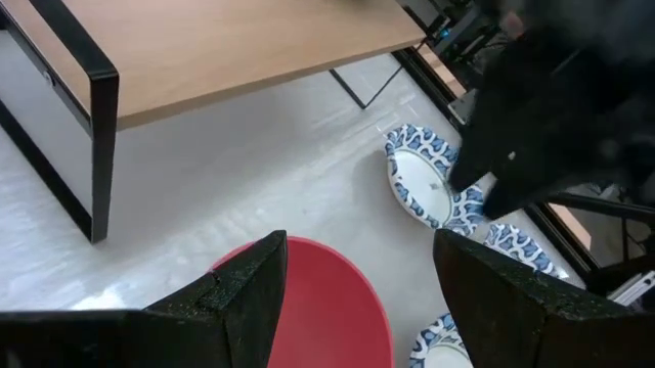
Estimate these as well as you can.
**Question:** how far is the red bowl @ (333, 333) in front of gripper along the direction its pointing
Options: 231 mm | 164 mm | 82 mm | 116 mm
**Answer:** 116 mm

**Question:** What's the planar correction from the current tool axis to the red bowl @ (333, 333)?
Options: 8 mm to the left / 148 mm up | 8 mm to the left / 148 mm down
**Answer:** 8 mm to the left / 148 mm down

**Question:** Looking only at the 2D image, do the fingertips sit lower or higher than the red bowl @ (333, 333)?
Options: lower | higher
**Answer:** higher

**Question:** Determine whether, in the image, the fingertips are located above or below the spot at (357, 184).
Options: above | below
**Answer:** below

